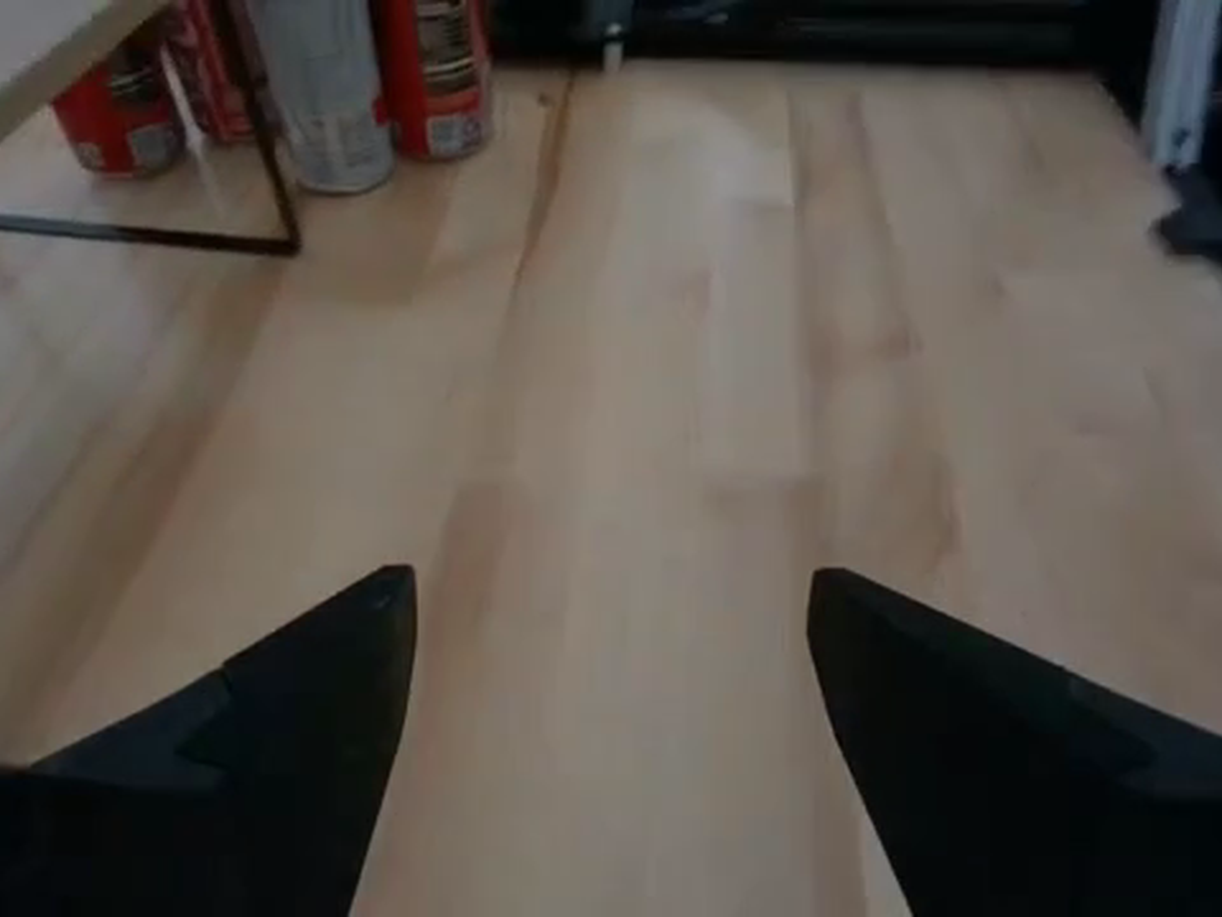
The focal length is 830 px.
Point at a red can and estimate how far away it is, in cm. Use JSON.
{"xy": [113, 110], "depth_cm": 43.8}
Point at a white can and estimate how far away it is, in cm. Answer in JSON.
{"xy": [332, 52], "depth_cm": 39.9}
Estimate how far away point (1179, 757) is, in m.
0.060
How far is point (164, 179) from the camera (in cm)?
47.2
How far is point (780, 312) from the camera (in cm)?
38.1
